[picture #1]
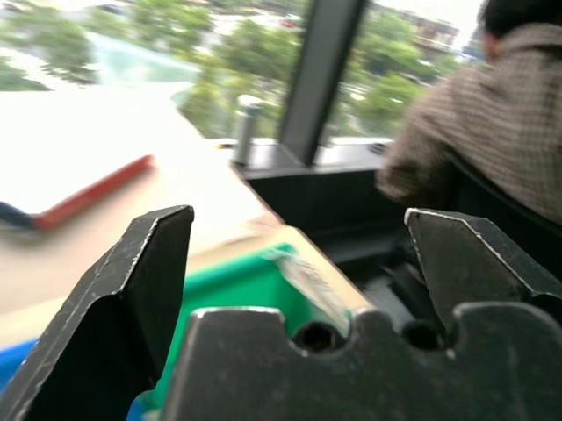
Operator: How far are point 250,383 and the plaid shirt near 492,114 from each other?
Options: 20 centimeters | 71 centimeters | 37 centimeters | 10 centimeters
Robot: 71 centimeters
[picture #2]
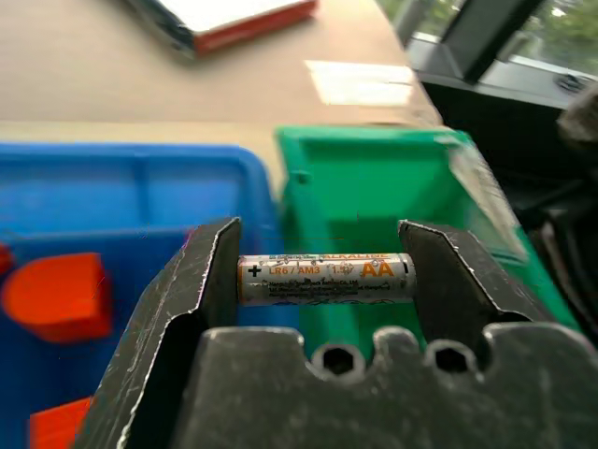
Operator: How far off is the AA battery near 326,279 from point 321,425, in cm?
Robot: 5 centimeters
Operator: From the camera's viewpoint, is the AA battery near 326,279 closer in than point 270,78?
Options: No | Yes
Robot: Yes
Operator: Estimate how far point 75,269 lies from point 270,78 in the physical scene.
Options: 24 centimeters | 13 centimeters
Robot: 24 centimeters
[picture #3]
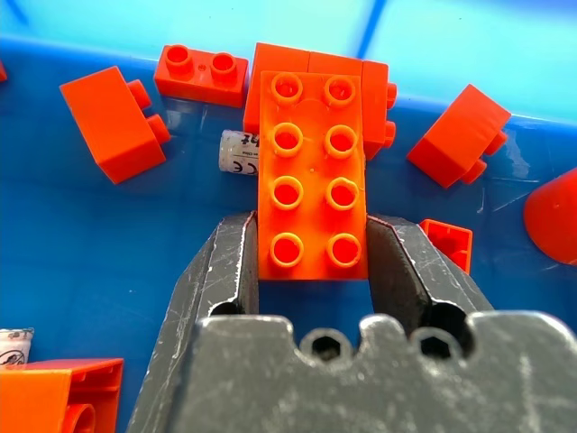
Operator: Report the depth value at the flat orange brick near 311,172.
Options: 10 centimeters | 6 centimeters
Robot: 10 centimeters
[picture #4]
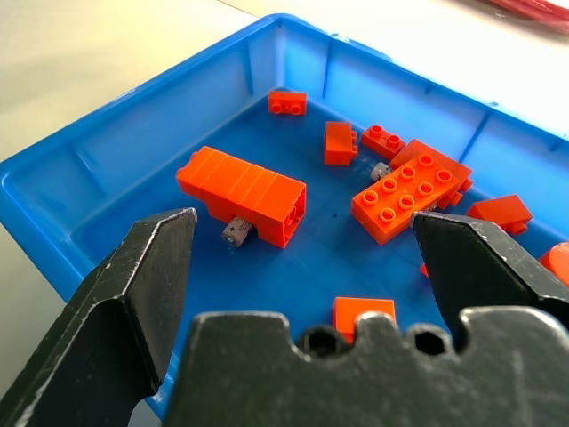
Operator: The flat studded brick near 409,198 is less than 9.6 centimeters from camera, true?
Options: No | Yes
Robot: No
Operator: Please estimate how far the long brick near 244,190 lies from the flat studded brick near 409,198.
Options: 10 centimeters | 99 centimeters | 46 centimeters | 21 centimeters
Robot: 10 centimeters
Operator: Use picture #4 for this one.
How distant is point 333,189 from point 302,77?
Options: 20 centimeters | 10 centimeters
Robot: 10 centimeters
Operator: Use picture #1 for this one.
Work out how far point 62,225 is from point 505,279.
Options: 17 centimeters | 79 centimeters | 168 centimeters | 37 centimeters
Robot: 37 centimeters
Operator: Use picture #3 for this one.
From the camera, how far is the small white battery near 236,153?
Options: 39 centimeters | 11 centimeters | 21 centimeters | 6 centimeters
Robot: 11 centimeters
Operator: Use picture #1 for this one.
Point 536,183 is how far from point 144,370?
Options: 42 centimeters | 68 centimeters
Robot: 68 centimeters
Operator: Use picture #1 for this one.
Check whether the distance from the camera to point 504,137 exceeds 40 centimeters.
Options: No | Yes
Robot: Yes
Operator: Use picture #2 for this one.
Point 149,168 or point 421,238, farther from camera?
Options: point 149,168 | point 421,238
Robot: point 149,168
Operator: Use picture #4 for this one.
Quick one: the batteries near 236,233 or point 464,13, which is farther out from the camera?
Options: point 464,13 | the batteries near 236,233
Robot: point 464,13
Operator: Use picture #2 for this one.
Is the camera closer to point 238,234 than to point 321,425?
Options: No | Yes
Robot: No
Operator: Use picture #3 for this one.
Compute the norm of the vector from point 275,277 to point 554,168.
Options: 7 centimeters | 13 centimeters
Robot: 13 centimeters
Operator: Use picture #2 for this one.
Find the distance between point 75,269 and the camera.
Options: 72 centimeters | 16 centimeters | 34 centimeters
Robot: 16 centimeters
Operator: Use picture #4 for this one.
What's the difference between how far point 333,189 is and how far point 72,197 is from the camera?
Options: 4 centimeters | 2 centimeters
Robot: 4 centimeters
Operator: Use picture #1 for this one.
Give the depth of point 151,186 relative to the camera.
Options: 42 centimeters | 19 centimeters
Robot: 42 centimeters
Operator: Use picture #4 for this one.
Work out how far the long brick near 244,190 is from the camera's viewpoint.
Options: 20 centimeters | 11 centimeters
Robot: 20 centimeters
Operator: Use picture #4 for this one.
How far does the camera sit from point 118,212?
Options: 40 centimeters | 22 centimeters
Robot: 22 centimeters
